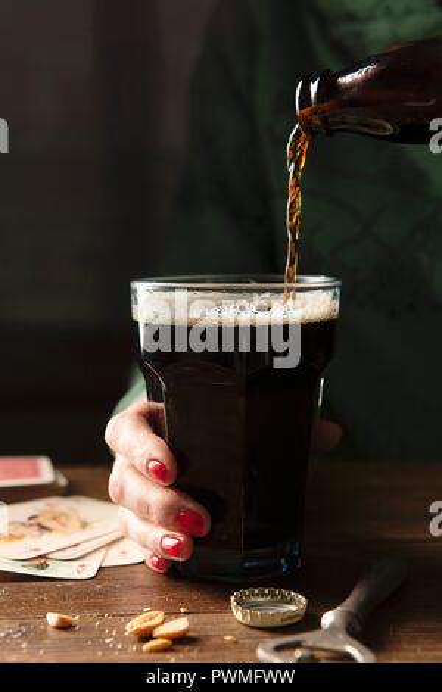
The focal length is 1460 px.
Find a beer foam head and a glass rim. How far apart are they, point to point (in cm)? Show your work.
Beer foam head: at (234, 308), depth ≈ 62.2 cm
Glass rim: at (236, 281), depth ≈ 71.1 cm
Difference across the image ≈ 1.5 cm
Depth difference = 71.1 - 62.2 = 8.9 cm
Straight-line distance = sqrt(difference across the image^2 + depth difference^2) = sqrt(1.5^2 + 8.9^2) = 9.0 cm
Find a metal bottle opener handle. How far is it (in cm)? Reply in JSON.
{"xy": [342, 619], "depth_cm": 56.9}
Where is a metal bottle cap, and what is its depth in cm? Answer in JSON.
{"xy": [267, 607], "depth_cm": 59.2}
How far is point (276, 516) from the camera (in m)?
0.646
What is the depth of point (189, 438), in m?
0.639
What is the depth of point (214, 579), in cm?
63.8
